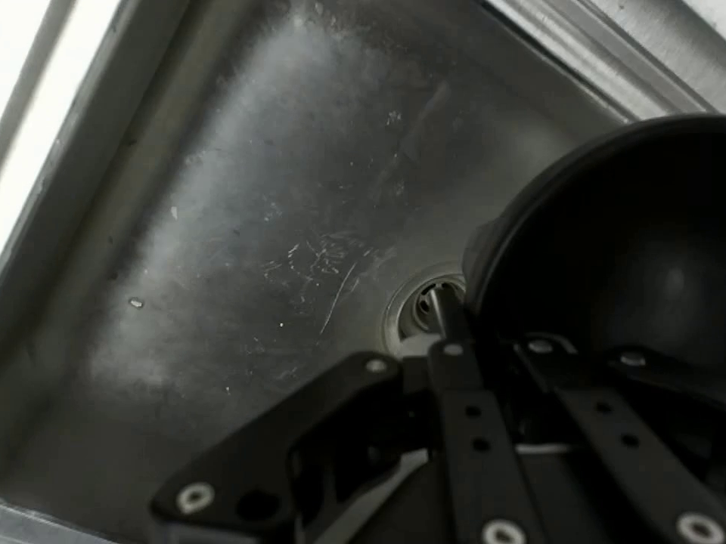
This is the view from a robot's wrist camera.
Let me know the depth of the spot at 54,508.
A: 0.165 m
B: 0.670 m
C: 0.332 m
C
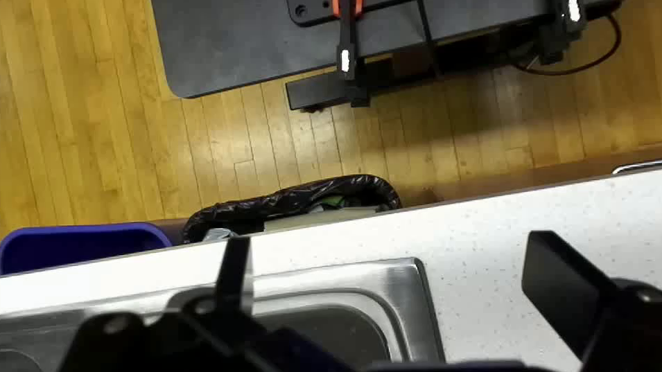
Let me know the depth of the spot at 11,132.
A: 0.962 m
B: 1.638 m
C: 0.565 m
D: 2.788 m
B
